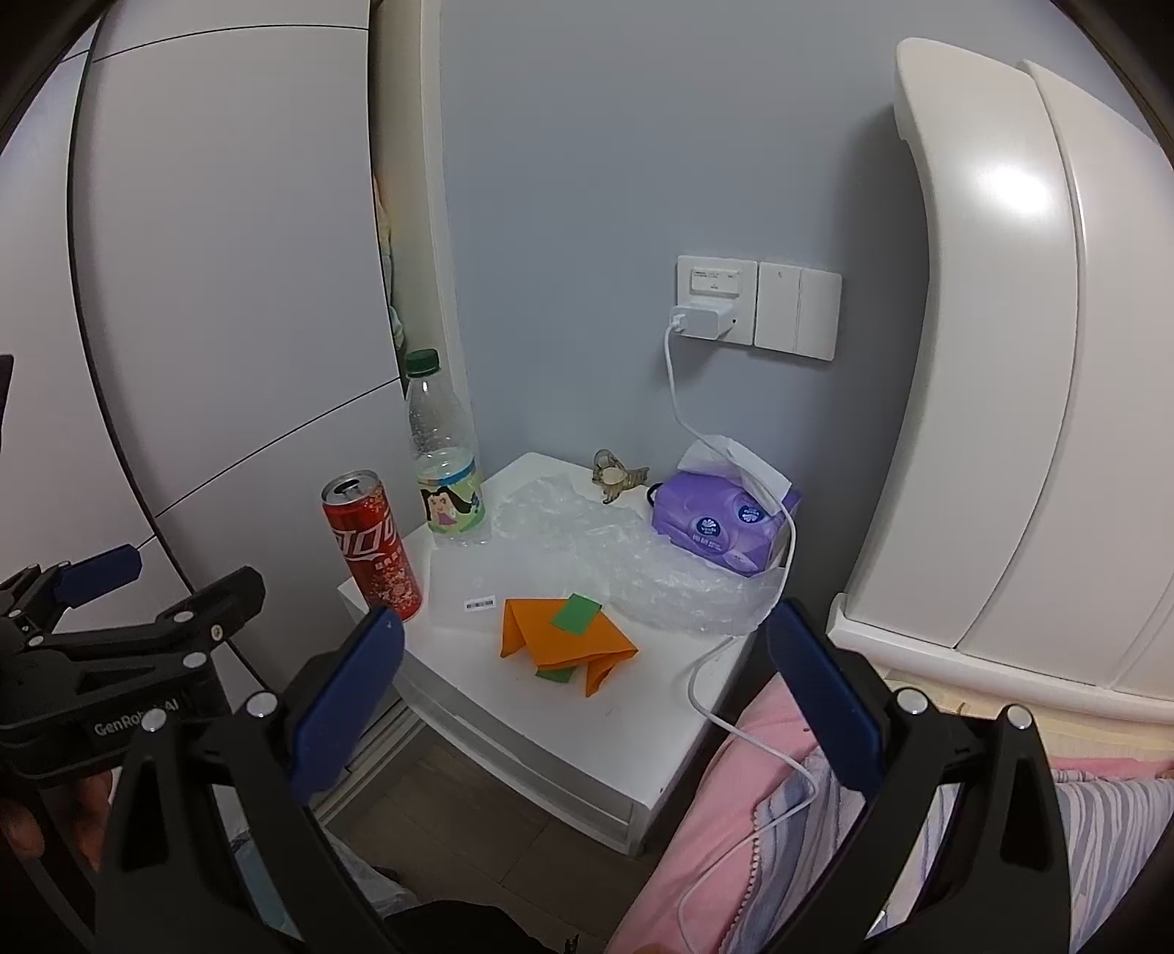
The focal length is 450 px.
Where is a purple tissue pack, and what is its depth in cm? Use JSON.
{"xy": [706, 514], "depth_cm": 42.7}
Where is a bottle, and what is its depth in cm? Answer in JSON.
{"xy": [446, 472], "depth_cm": 41.4}
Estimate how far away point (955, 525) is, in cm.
23.7
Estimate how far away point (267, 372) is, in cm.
43.8
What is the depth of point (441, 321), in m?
0.589
